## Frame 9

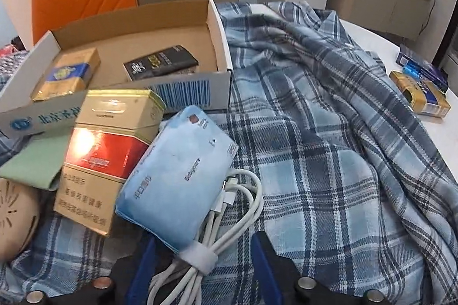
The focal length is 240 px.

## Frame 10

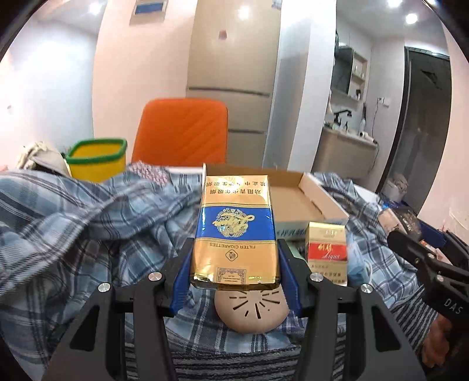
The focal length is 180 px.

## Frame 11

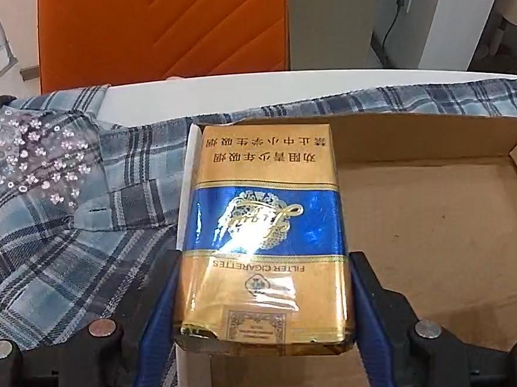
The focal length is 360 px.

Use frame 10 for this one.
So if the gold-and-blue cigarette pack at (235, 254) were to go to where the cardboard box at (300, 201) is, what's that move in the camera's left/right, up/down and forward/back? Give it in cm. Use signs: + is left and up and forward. [-14.2, 2.1, 26.9]
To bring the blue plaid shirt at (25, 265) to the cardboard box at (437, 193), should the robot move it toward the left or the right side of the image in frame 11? right
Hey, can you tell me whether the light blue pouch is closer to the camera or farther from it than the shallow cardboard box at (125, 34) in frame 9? closer
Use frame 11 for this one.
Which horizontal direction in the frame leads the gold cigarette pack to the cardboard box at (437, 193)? right
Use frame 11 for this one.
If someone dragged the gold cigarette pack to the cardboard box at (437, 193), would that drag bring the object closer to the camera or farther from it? farther
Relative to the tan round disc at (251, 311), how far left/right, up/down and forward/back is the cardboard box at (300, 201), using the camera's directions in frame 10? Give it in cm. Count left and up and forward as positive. [-12.6, 9.9, 22.0]
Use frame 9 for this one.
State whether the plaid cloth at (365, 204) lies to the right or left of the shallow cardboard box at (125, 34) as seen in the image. right
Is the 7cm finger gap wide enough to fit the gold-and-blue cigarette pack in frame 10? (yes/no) yes
